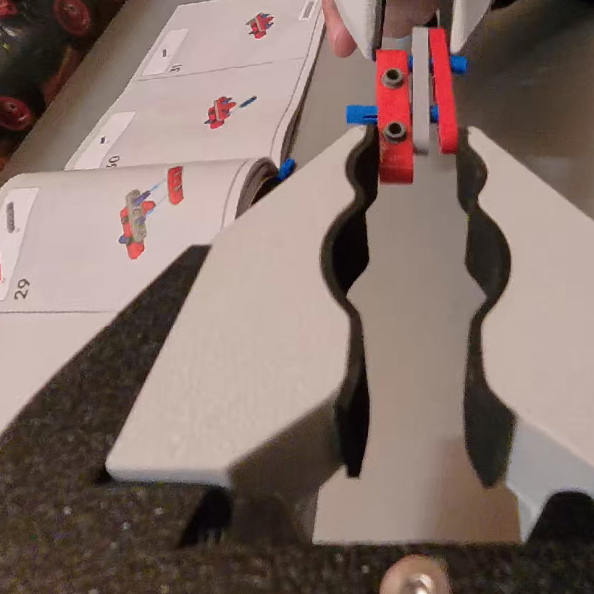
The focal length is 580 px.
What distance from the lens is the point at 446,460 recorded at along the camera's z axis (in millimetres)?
189

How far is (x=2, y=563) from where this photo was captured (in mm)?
68

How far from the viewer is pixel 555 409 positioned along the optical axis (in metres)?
0.068

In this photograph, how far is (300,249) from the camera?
3.81 inches

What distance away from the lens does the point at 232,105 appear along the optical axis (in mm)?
337
